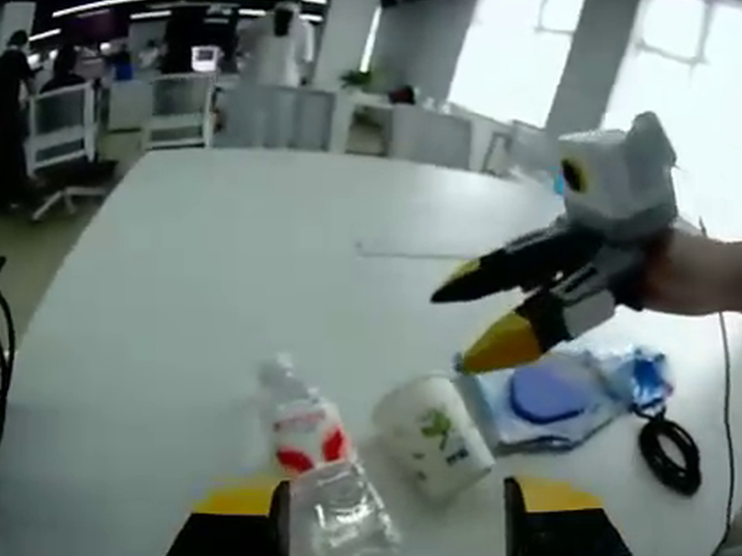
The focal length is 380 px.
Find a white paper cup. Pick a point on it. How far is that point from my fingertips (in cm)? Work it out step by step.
Where the fingertips would meet: pixel (379, 469), depth ≈ 12.4 cm
White paper cup: pixel (424, 422), depth ≈ 24.9 cm
Forward = object depth - fingertip depth = 24.9 - 12.4 = 12.5 cm
Right of the fingertips ≈ 2.8 cm
Down from the fingertips ≈ 1.6 cm
Straight-line distance = √(forward² + right² + down²) = √(12.5² + 2.8² + 1.6²) = 12.9 cm
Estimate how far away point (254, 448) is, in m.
0.263
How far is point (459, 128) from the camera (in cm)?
161.4
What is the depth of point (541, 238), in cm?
25.2
